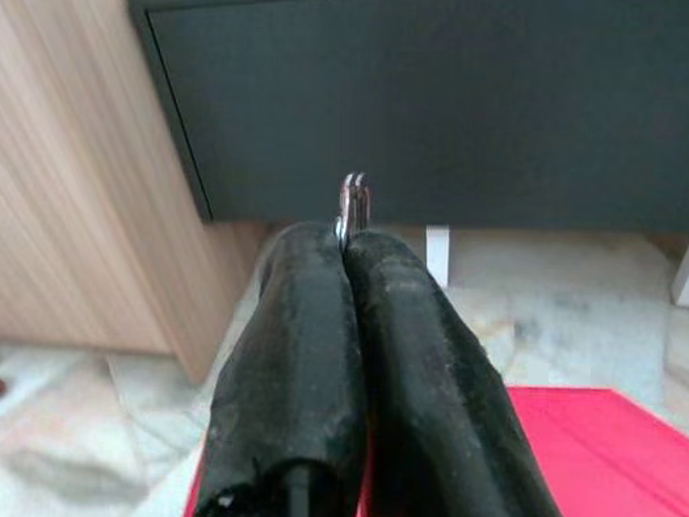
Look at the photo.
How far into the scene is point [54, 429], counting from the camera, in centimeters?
That's 83.6cm.

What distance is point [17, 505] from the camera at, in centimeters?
It's 74.8cm away.

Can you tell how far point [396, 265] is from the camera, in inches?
It's roughly 2.9in from the lens.

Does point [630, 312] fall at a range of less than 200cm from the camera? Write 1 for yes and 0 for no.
1

